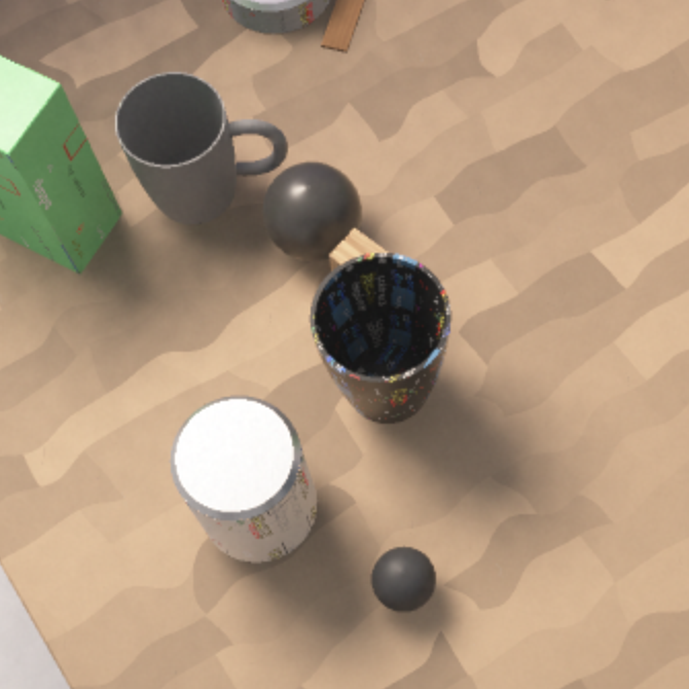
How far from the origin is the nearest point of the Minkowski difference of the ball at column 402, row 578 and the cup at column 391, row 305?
8.4 centimeters
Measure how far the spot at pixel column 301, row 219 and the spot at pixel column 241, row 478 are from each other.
19.7 centimeters
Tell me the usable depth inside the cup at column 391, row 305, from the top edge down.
10.5 centimeters
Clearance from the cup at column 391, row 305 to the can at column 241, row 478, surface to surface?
3.9 centimeters
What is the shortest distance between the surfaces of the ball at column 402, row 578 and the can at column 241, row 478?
4.9 centimeters
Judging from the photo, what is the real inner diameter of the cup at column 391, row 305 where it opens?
7.7 centimeters
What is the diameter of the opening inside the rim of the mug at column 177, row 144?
6.8 centimeters
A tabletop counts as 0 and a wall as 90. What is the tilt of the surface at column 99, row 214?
90 degrees
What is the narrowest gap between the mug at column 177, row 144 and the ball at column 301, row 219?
1.0 centimeters
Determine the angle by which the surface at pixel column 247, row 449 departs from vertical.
90 degrees
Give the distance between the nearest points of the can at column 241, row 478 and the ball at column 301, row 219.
12.8 centimeters
